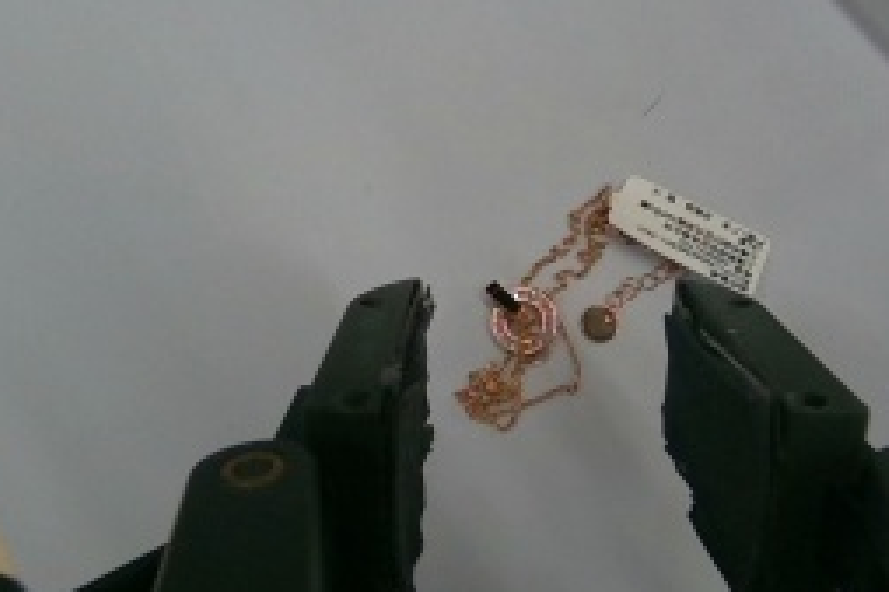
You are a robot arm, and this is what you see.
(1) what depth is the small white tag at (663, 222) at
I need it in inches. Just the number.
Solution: 5.8
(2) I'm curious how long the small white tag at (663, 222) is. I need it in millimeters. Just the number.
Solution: 31
